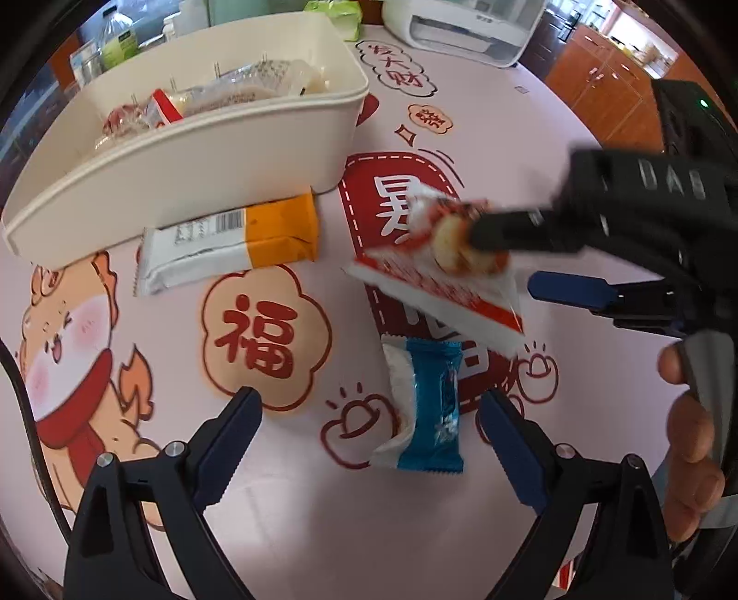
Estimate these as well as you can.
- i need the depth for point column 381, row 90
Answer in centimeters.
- Approximately 25.2 cm.
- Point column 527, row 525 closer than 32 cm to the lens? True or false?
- True
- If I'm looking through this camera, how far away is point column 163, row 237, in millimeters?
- The camera is 147 mm from point column 163, row 237.
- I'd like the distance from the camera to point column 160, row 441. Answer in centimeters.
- Its depth is about 12.7 cm.
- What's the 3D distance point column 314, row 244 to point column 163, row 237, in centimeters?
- I'd say 10.5 cm.
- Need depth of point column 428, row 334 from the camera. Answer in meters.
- The depth is 0.172 m.
